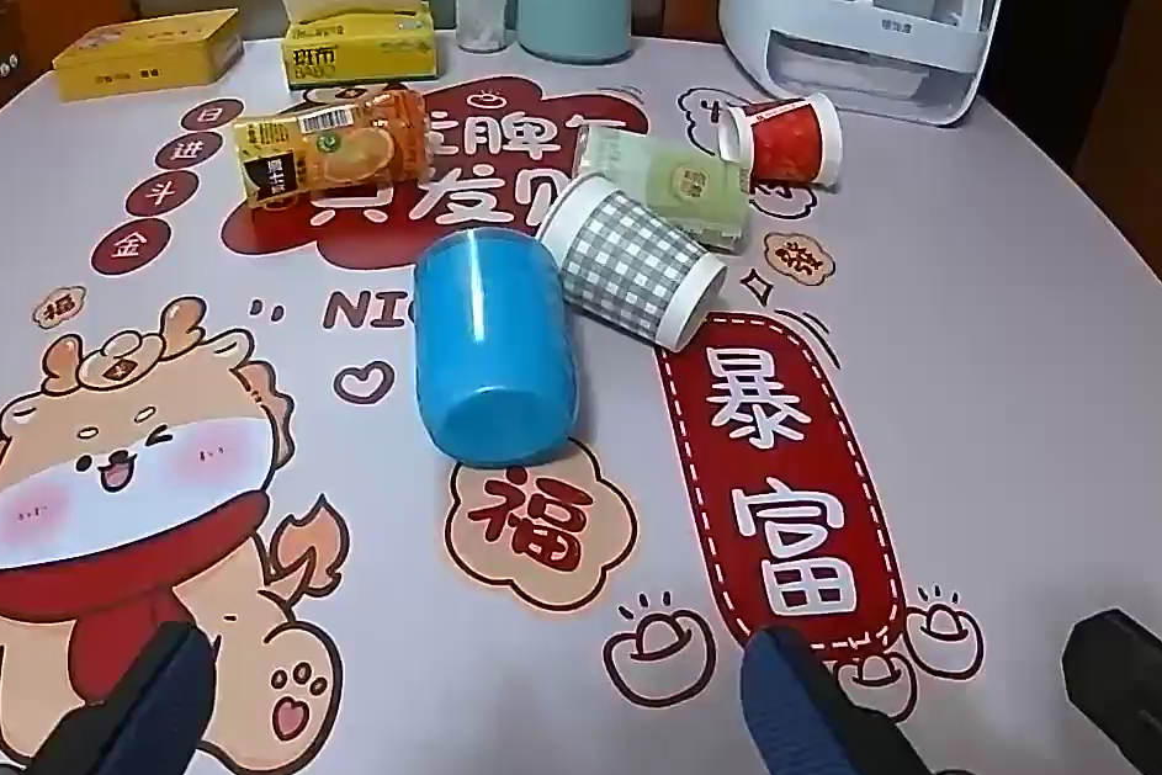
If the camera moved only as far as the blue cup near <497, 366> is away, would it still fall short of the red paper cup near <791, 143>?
Yes.
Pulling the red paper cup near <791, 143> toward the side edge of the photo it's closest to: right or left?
Right.
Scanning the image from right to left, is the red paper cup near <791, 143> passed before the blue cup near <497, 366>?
Yes.
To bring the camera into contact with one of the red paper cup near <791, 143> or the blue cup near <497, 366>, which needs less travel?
The blue cup.
